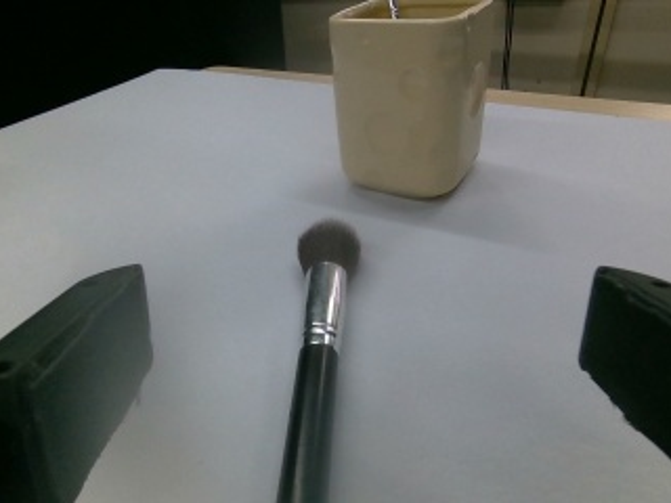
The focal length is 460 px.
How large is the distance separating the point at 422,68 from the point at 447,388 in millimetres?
165

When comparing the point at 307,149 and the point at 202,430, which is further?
the point at 307,149

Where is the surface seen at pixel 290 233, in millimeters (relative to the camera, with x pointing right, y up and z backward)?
(-28, 11, -282)

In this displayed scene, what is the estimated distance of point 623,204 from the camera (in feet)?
0.901

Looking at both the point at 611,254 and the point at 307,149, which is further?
the point at 307,149

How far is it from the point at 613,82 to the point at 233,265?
4.716 ft

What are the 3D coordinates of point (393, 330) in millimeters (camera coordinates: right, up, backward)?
(26, -36, -210)

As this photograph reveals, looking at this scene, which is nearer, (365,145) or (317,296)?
(317,296)

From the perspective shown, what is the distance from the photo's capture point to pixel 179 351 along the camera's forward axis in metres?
0.212

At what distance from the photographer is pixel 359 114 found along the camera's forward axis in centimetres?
27.9

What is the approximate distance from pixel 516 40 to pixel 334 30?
4.329 ft

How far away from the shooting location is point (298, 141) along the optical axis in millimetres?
398

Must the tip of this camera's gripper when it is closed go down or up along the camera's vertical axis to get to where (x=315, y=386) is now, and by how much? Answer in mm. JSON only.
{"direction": "down", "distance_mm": 45}

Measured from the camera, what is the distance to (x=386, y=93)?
0.261 m

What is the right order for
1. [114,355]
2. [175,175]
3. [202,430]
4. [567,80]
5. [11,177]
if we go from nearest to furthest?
[114,355] → [202,430] → [175,175] → [11,177] → [567,80]

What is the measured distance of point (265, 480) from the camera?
0.159 metres

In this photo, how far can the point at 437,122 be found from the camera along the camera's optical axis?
0.261 meters

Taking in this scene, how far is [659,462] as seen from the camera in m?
0.153

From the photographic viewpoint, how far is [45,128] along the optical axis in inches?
19.59

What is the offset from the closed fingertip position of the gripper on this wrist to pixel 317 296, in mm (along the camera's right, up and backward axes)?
(-14, -14, -96)

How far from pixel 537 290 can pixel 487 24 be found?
15.9 cm

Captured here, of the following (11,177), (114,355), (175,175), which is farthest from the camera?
(11,177)

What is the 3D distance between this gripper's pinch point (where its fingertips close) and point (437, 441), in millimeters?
87

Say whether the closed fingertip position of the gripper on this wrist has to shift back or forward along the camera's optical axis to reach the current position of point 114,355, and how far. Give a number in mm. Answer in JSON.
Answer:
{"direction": "back", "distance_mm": 42}

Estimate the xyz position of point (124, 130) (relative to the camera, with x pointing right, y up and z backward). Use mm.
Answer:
(-220, 126, -466)

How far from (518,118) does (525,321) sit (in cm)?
24.8

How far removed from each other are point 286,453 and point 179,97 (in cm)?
49.3
